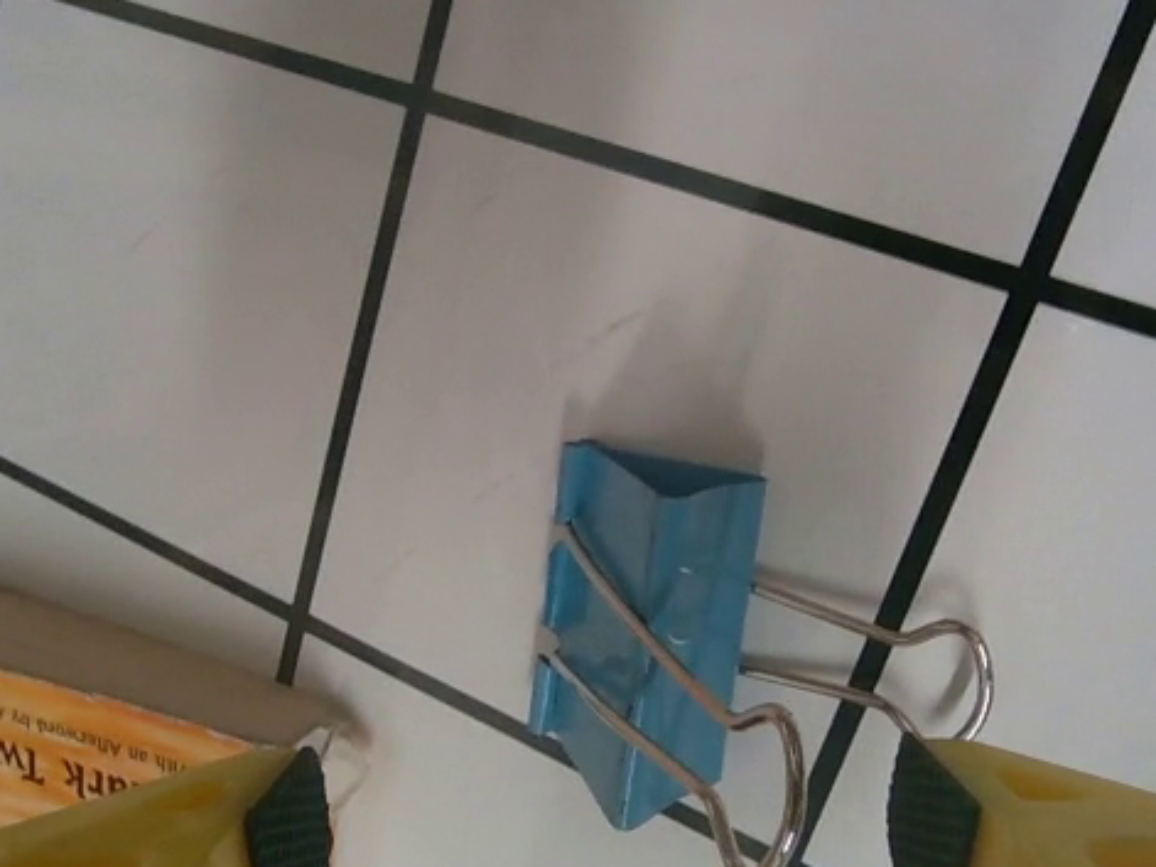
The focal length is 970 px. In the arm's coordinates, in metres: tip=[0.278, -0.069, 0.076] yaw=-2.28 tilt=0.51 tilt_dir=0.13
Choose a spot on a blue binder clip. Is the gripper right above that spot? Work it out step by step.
Blue binder clip: at (651, 625)
Spot straight below the gripper: (756, 611)
Error right in the picture: about -0.011 m
Error up in the picture: about 0.002 m
Picture right, in the arm's axes = (cos(yaw), sin(yaw)) = (cos(-2.28), sin(-2.28)) = (-0.651, -0.759)
Picture up, in the arm's axes = (-sin(yaw), cos(yaw)) = (0.759, -0.651)
Move = error right * picture right + error up * picture up = -0.011 * (-0.651, -0.759) + 0.002 * (0.759, -0.651) = (0.009, 0.007) m
New position = tip + move = (0.278, -0.069) + (0.009, 0.007) = (0.287, -0.062) m
Distance to move = sqrt(0.009^2 + 0.007^2) = 0.011 m
Lined up (within 0.02 m)? 0.011 < 0.02, so yes
